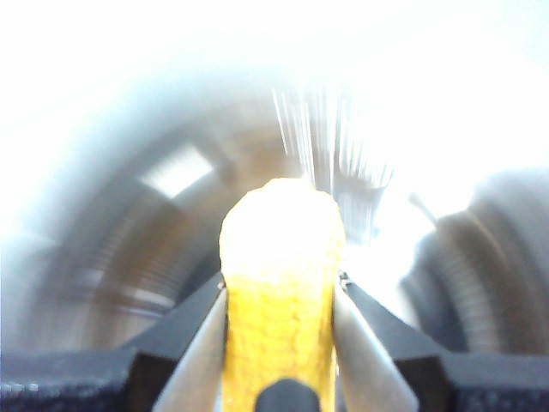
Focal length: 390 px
Measured from the camera, the closer of pixel (303, 305) and pixel (97, 149) is pixel (303, 305).
Along the camera's viewing axis, pixel (120, 342) is 8.3 inches out.
Pixel (296, 289) has a depth from the camera of 4.1 inches.
The segment joining pixel (97, 149) and pixel (303, 305) has a length of 7.7 inches.
The direct distance between pixel (262, 213) and pixel (176, 215) works out to 5.3 inches.
Along the camera's viewing axis, pixel (262, 213) is 4.4 inches out.
Comparing pixel (176, 215) with pixel (216, 317), the nearer to the camera is pixel (216, 317).
